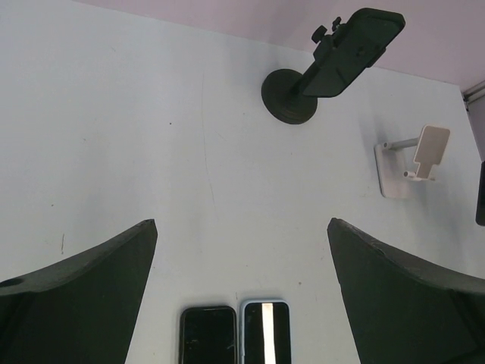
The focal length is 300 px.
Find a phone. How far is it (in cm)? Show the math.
Location: (208, 327)
Edge pixels: (179, 334), (236, 334)
Span in pixels = 236 - 179 = 57 px
Physical span ~ 7.5 cm
Depth = focal length * physical span / span in pixels = 300 * 7.5 / 57 = 39.5 cm
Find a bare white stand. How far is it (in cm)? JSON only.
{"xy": [395, 177], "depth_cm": 58.4}
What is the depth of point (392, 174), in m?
0.58
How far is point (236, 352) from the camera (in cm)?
39.3
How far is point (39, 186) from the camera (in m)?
0.38
